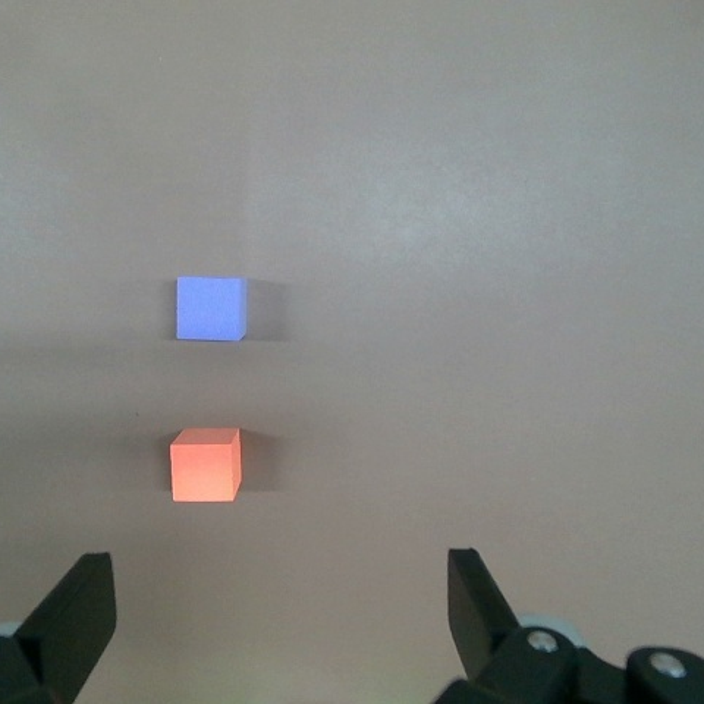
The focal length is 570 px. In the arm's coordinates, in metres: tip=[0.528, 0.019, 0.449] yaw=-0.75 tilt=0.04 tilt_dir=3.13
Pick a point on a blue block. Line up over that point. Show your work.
Blue block: at (213, 304)
Spot straight below the gripper: (316, 350)
Error right in the image ≈ -0.096 m
Error up in the image ≈ 0.054 m
Image right, in the arm's axes = (cos(yaw), sin(yaw)) = (cos(-0.75), sin(-0.75)) = (0.732, -0.682)
Image up, in the arm's axes = (-sin(yaw), cos(yaw)) = (0.682, 0.732)
Move = error right × image right + error up × image up = -0.096 × (0.732, -0.682) + 0.054 × (0.682, 0.732) = (-0.033, 0.105) m
Target = tip + move = (0.528, 0.019) + (-0.033, 0.105) = (0.495, 0.124) m
Distance to move = √((-0.033)² + 0.105²) = 0.110 m
Lined up already (within 0.02 m)? 0.110 ≥ 0.02, so no
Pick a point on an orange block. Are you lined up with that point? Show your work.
Orange block: at (206, 453)
Spot straight below the gripper: (316, 350)
Error right in the image ≈ -0.110 m
Error up in the image ≈ -0.096 m
Image right, in the arm's axes = (cos(yaw), sin(yaw)) = (cos(-0.75), sin(-0.75)) = (0.732, -0.682)
Image up, in the arm's axes = (-sin(yaw), cos(yaw)) = (0.682, 0.732)
Move = error right × image right + error up × image up = -0.110 × (0.732, -0.682) + (-0.096) × (0.682, 0.732) = (-0.146, 0.005) m
Target = tip + move = (0.528, 0.019) + (-0.146, 0.005) = (0.382, 0.024) m
Distance to move = √((-0.146)² + 0.005²) = 0.146 m
Lined up (within 0.02 m)? 0.146 ≥ 0.02, so no
